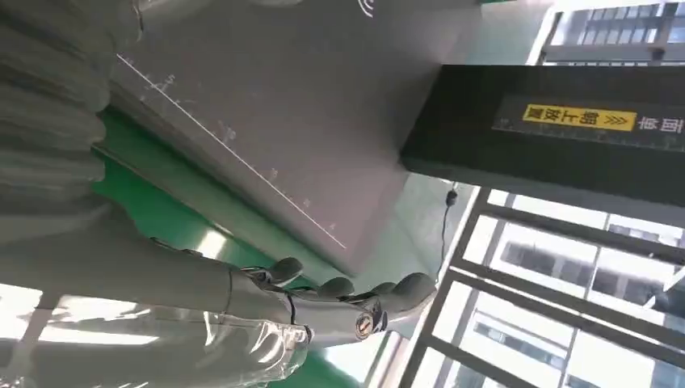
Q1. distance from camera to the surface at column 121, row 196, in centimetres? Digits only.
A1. 19.2

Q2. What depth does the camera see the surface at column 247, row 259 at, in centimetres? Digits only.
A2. 28.2

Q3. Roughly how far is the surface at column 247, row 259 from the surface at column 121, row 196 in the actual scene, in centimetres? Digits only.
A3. 11.3

